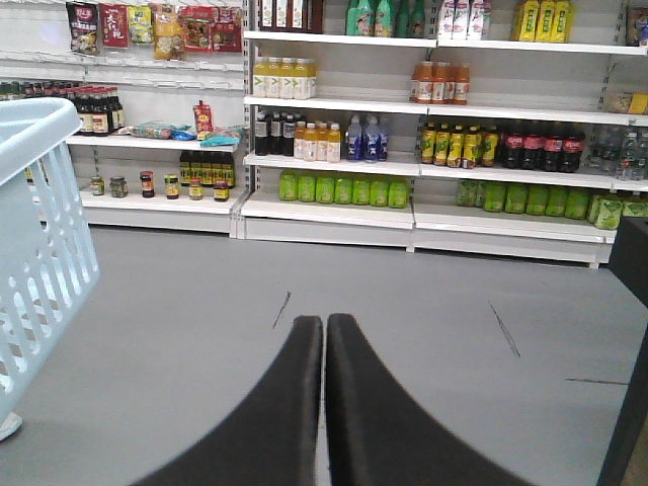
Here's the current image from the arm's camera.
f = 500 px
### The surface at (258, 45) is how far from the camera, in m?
2.61 metres

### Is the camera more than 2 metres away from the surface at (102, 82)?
yes

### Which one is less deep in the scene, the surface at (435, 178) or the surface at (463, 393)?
the surface at (463, 393)

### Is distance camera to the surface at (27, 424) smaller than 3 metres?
yes

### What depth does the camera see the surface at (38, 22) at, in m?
2.71 metres

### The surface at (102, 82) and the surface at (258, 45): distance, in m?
0.92 metres

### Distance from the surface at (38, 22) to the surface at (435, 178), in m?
2.31 metres

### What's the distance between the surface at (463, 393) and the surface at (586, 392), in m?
0.40 metres

